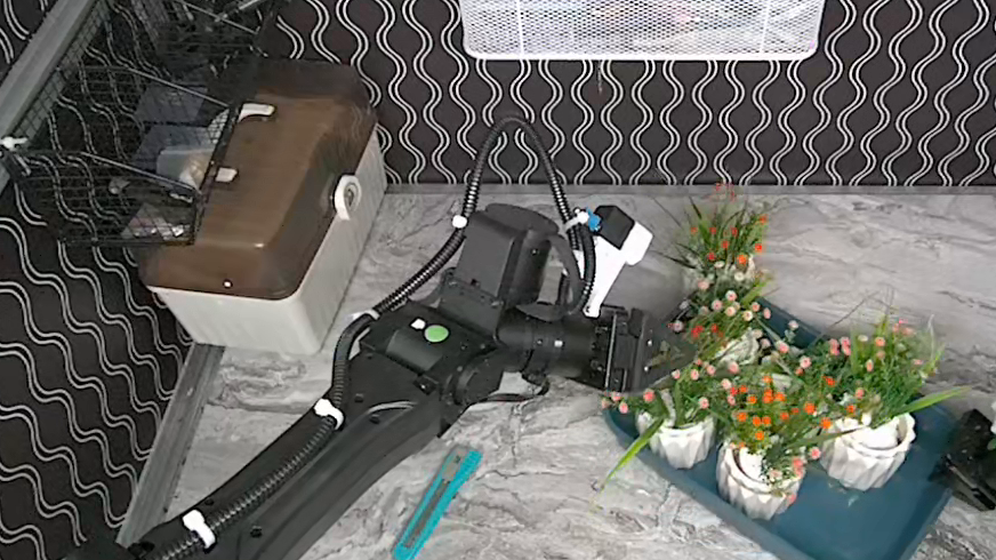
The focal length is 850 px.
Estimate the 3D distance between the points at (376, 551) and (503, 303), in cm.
43.5
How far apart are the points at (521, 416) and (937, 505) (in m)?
0.46
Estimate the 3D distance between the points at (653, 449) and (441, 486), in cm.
23.6
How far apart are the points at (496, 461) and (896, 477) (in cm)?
44.5
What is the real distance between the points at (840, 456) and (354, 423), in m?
0.57
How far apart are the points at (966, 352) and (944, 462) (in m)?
0.28
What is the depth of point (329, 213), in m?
1.01
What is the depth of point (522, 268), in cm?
61.4
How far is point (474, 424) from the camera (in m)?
0.99
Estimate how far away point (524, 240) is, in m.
0.61
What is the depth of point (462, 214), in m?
0.60
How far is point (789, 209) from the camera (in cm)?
121.1
